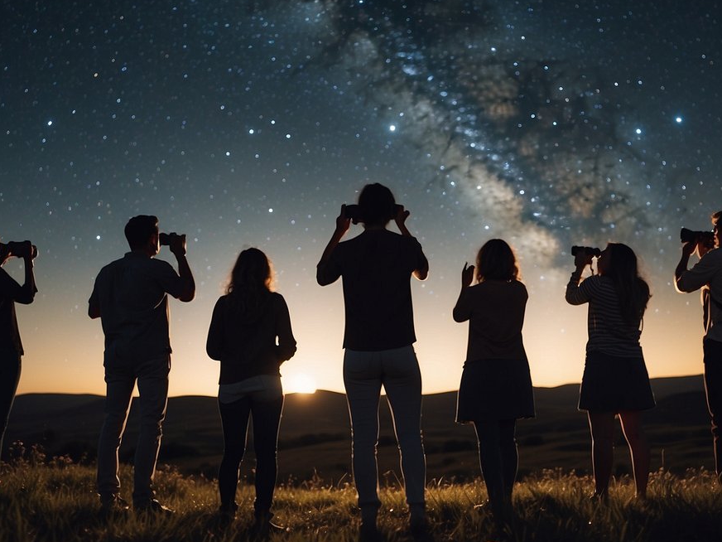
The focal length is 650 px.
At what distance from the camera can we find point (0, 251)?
18.6 ft

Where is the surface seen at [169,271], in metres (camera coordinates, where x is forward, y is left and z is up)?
(5.11, 1.50, 0.00)

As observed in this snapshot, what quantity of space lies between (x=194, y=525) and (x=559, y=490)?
3.18m

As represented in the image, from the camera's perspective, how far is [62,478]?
7.55 meters

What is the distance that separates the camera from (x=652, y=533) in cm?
383

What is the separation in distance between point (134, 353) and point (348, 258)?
1902 millimetres

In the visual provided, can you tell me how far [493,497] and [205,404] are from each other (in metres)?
67.3

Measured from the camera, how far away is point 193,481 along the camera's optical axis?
8.86m

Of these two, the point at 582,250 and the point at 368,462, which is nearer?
the point at 368,462

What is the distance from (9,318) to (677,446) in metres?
34.5

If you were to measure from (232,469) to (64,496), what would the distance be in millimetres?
1475

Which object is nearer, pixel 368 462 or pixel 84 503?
pixel 368 462

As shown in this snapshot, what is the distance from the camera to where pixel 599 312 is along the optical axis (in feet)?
16.9

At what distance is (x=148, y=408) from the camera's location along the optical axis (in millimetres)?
4976

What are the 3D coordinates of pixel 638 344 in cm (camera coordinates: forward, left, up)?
(515, -224, -59)

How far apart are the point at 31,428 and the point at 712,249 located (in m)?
55.0

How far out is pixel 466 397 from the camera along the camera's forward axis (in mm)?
4824

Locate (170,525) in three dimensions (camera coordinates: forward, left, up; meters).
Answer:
(3.83, 1.12, -1.49)

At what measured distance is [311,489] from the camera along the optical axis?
899 centimetres

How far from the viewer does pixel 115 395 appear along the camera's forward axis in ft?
16.5
